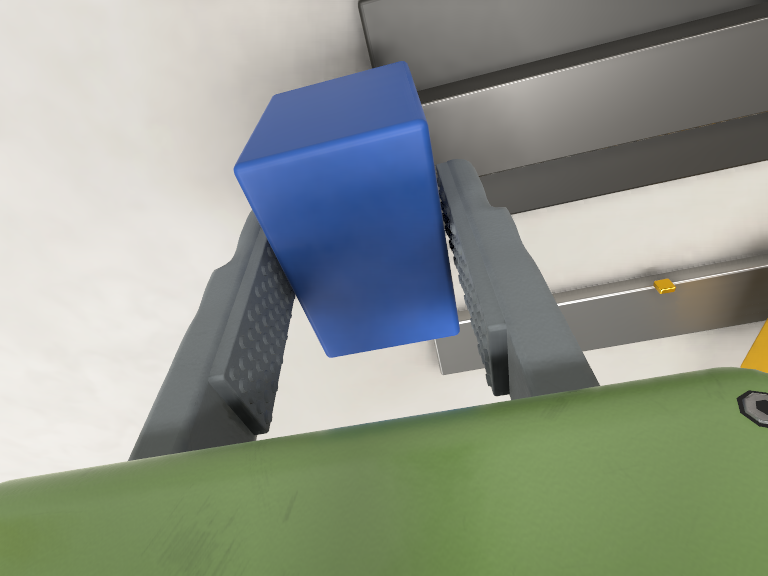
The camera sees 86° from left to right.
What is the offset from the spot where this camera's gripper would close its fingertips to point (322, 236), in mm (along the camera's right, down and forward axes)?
(-9, 19, -39)

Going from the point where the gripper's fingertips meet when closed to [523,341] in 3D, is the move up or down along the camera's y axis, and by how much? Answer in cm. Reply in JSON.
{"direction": "down", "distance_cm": 4.0}

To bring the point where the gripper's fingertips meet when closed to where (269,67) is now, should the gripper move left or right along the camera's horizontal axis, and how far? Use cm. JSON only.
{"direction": "left", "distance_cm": 3.8}

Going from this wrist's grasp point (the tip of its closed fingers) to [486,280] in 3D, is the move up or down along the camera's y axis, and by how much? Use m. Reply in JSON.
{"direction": "down", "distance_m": 0.030}

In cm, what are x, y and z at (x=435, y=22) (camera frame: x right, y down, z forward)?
(1.8, -9.4, 14.4)

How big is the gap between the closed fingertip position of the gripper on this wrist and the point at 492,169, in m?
0.057

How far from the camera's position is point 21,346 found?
0.839 feet

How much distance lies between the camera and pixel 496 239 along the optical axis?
90 mm

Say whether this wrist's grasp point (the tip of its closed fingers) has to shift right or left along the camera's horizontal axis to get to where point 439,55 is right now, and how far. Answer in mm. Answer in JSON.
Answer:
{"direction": "right", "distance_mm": 27}

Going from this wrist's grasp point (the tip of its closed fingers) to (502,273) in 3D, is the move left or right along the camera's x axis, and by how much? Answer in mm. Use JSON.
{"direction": "right", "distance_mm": 30}

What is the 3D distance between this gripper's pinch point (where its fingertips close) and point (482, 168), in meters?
0.053

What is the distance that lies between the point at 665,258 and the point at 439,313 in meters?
0.178

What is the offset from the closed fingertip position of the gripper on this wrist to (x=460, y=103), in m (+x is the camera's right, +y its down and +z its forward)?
(0.034, -0.035, 0.004)

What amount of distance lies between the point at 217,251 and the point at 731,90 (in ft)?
0.752

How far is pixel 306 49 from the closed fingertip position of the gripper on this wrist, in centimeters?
6.4

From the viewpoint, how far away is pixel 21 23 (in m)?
0.146

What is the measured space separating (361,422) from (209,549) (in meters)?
0.298

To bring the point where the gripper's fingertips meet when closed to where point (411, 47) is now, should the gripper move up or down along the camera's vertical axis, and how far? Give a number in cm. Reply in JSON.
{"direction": "up", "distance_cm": 5.6}

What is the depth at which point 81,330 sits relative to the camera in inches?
9.78

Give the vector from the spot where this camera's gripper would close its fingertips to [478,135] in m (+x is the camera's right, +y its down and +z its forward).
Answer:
(0.043, -0.026, 0.012)
